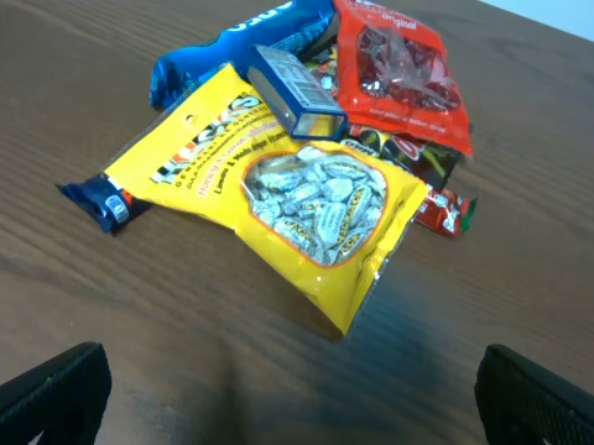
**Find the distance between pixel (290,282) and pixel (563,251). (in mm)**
204

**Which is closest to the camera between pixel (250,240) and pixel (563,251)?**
pixel (250,240)

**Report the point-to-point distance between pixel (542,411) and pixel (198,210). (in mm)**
175

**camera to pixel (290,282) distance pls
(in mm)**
212

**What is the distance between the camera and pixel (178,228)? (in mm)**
235

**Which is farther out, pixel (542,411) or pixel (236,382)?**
pixel (236,382)

